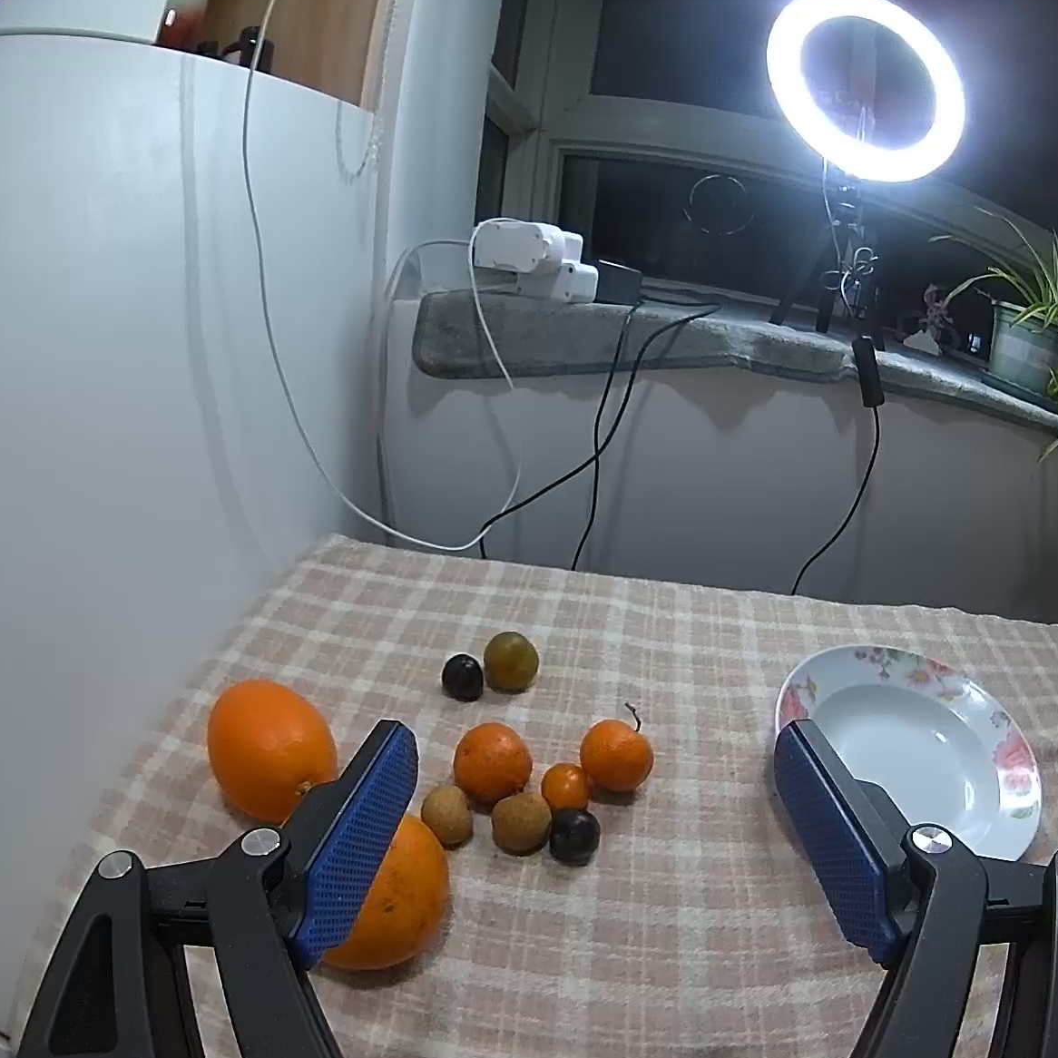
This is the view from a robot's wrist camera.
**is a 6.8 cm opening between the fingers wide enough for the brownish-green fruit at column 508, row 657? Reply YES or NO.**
YES

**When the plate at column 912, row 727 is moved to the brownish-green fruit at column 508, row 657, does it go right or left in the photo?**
Left

